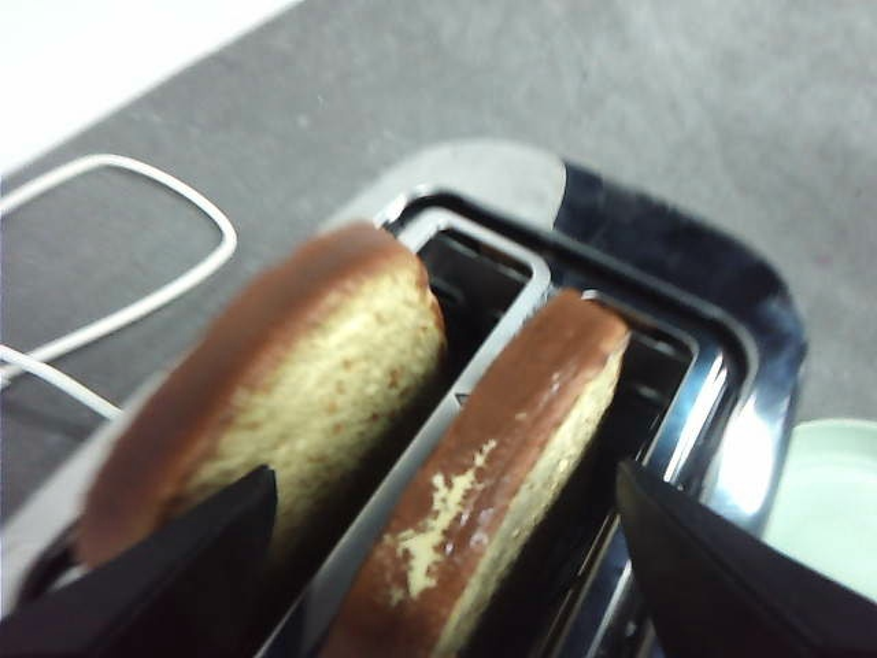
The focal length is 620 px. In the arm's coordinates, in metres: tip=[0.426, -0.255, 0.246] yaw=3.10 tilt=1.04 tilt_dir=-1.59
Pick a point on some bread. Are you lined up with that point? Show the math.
Bread: at (502, 472)
Spot straight below the gripper: (453, 479)
Offset right in the picture ≈ 0.009 m
Offset up in the picture ≈ -0.002 m
Picture right, in the arm's axes = (cos(yaw), sin(yaw)) = (cos(3.10), sin(3.10)) = (-0.999, 0.042)
Picture up, in the arm's axes = (-sin(yaw), cos(yaw)) = (-0.042, -0.999)
Move = offset right × picture right + offset up × picture up = 0.009 × (-0.999, 0.042) + (-0.002) × (-0.042, -0.999) = (-0.009, 0.002) m
Target = tip + move = (0.426, -0.255) + (-0.009, 0.002) = (0.417, -0.253) m
Length of the move = √((-0.009)² + 0.002²) = 0.009 m
Lined up (within 0.02 m)? 0.009 < 0.02, so yes
